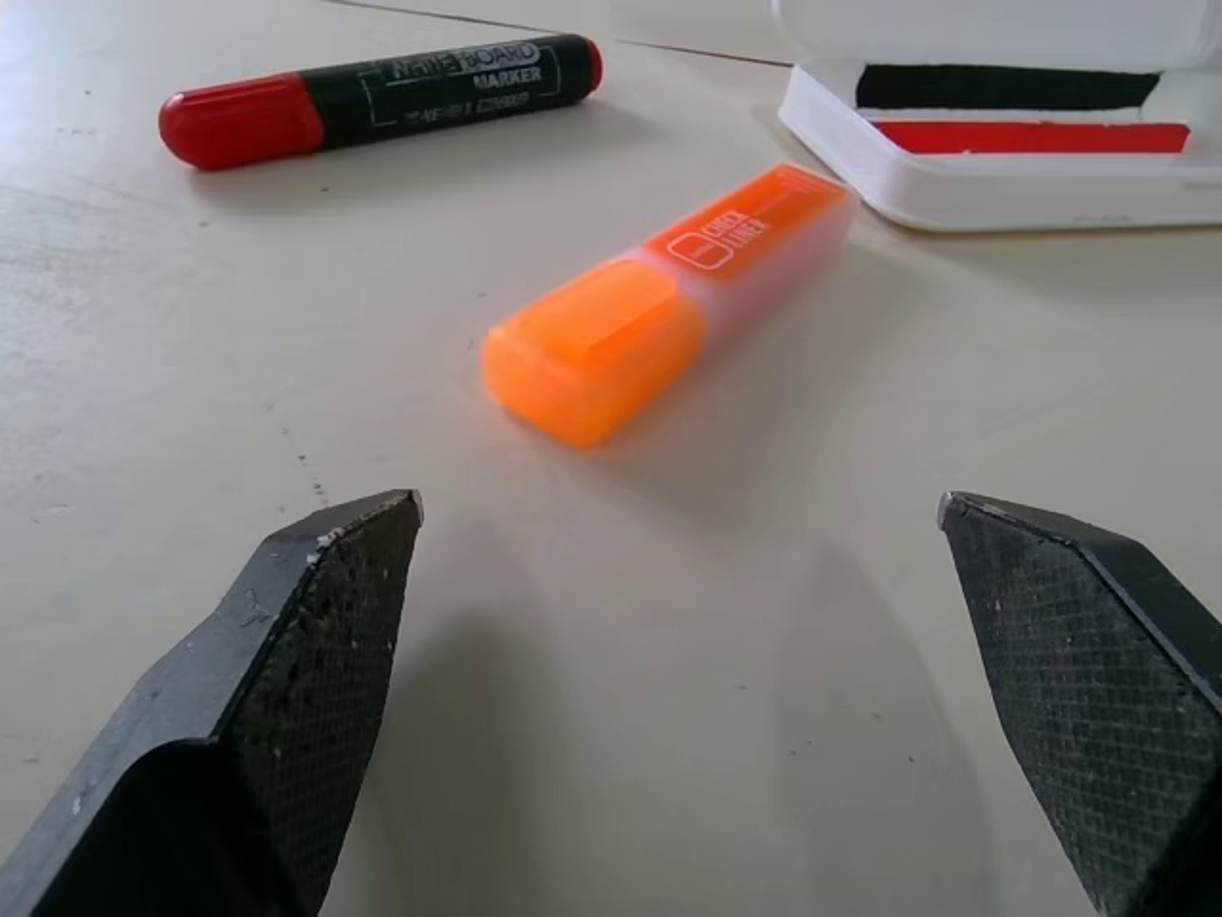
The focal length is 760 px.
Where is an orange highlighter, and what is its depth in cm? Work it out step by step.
Location: (659, 298)
Opposite edges: (640, 246), (705, 355)
Size in pixels = √((705 - 640)² + (355 - 246)²) = 127 px
Real size ≈ 2.5 cm
Distance from the camera = focal length × real size / size in pixels = 760 × 2.5 / 127 = 15.0 cm
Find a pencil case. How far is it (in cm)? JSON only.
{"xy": [991, 180], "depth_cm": 19.0}
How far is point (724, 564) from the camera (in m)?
0.119
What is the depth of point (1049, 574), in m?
0.077
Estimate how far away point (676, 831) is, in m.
0.091
